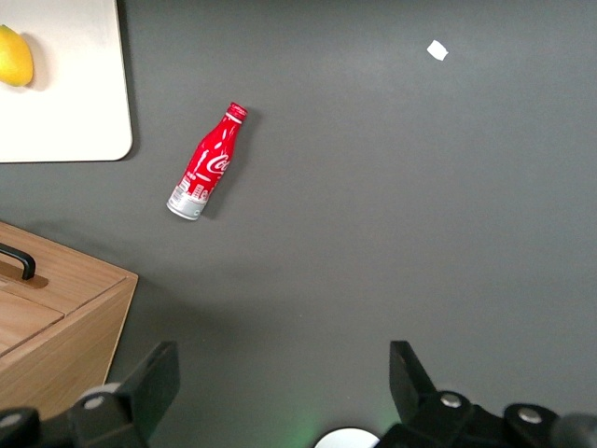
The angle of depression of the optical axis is 79°.
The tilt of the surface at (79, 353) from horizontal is 86°.
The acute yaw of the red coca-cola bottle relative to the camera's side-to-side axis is 58°.
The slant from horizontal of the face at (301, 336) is 0°.
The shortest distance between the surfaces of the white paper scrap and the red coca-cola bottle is 11.3 in.
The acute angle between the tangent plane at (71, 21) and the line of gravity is 89°.
